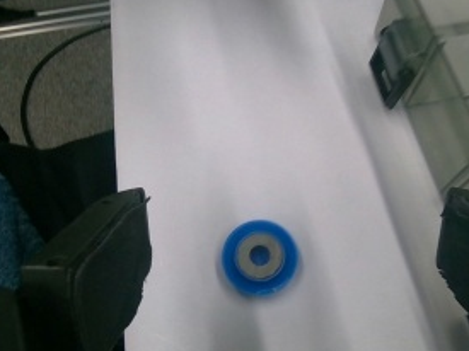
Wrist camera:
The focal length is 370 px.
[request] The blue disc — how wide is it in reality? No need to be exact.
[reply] About 3 centimetres across.
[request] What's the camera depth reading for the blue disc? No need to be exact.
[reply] Looks like 14 centimetres.
